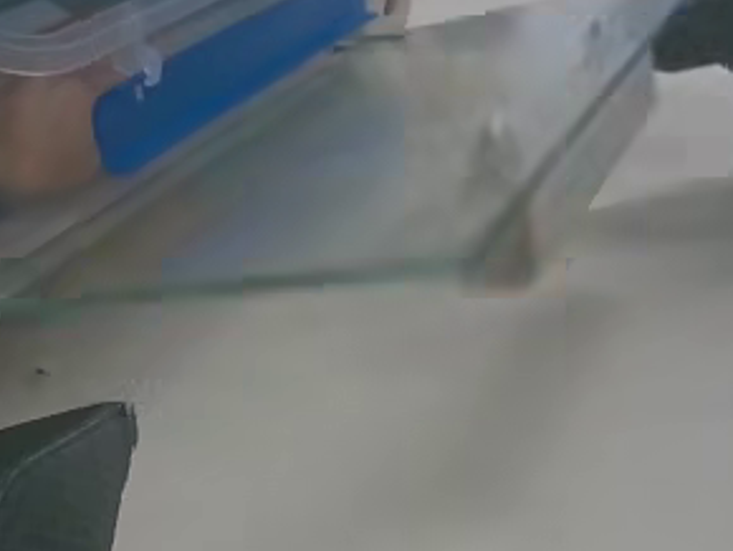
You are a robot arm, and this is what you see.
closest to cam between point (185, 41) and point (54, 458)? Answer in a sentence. Point (54, 458) is closer to the camera.
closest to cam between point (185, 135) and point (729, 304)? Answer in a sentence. Point (185, 135) is closer to the camera.
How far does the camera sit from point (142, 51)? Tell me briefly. Estimated at 0.267 m.
